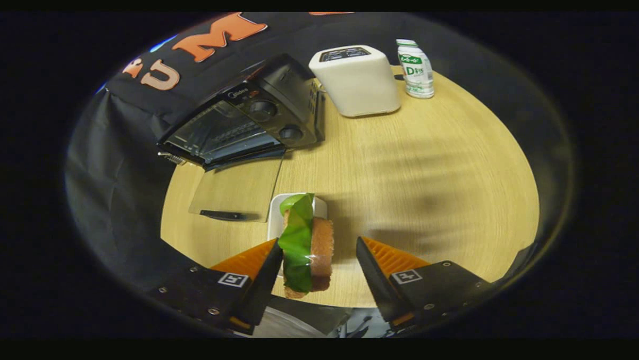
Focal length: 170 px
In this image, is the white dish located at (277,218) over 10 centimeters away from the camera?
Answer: yes
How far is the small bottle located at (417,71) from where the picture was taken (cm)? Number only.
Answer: 22.9
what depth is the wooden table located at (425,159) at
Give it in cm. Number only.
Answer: 23.3
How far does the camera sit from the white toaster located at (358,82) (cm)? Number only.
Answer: 23.0
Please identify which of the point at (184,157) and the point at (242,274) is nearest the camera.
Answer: point at (242,274)
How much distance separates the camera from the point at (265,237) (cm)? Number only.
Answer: 27.9
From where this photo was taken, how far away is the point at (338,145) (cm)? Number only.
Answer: 30.8
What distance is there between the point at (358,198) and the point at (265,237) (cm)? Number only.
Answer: 17.6
